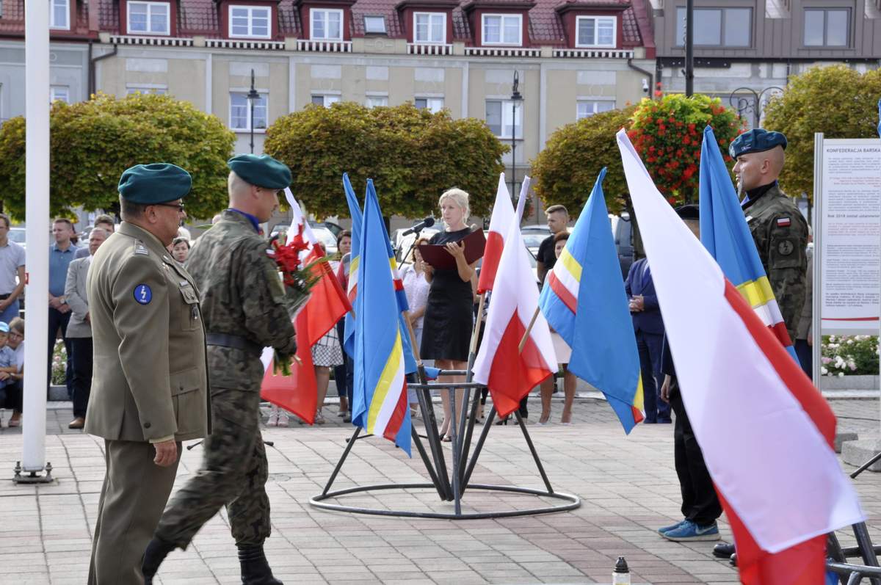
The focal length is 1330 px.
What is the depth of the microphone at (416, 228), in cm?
1212.5
